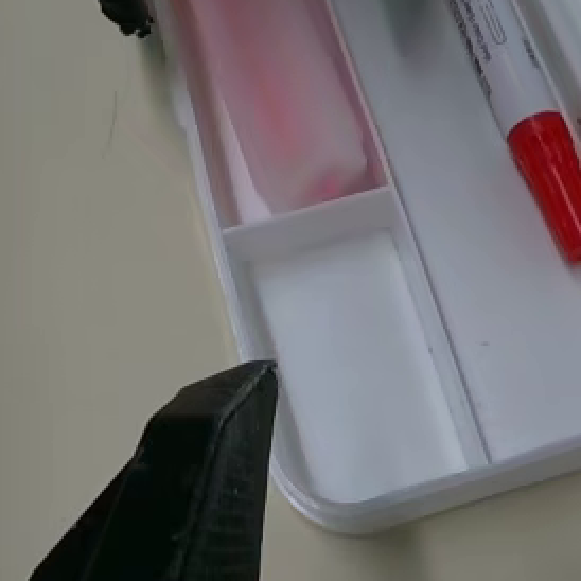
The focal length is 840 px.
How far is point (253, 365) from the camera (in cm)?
10.8
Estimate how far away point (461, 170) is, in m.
0.187
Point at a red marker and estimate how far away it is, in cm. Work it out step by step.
Location: (495, 41)
Edge pixels: (468, 54), (525, 30)
Apparent size = sqrt((525 - 468)^2 + (54 - 30)^2) = 62 px
Real size ≈ 1.4 cm
Distance = focal length * real size / apparent size = 840 * 1.4 / 62 = 19.0 cm
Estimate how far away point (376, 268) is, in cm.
17.8
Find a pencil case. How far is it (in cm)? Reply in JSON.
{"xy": [412, 425], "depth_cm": 16.7}
